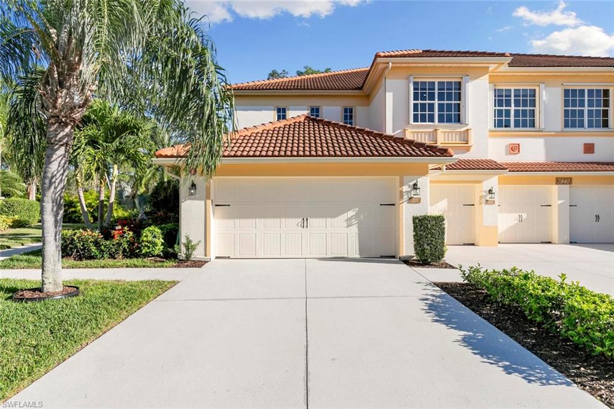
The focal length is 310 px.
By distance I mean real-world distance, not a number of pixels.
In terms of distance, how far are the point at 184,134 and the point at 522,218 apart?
13408mm

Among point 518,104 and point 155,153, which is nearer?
point 155,153

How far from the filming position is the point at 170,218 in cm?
1214

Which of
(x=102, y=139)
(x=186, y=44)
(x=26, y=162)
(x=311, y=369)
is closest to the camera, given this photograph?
(x=311, y=369)

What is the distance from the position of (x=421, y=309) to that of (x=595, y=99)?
49.5ft

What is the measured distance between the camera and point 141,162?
1098 centimetres

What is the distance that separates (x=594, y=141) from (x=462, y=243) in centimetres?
786

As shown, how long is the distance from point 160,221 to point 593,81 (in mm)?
19164

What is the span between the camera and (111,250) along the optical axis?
9.70 meters

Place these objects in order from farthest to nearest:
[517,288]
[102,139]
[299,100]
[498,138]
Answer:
[299,100] > [498,138] > [102,139] > [517,288]

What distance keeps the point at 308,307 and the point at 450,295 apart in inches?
113

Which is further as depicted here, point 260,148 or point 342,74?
point 342,74

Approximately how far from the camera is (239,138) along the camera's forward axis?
34.2 feet

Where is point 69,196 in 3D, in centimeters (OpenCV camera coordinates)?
(-1674, -57, 2188)

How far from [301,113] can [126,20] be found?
11204mm

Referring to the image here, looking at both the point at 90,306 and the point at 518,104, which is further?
the point at 518,104

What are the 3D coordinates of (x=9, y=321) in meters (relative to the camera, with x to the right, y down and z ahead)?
(-4.45, 1.76, 4.65)

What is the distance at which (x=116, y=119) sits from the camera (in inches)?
420

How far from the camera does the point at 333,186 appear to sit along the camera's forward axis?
991 cm

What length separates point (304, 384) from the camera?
3.26m

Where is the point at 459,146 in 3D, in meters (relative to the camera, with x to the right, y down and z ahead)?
(6.23, -2.37, 12.73)

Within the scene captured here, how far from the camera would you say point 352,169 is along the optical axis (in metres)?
9.55

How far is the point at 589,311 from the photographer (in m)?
3.78
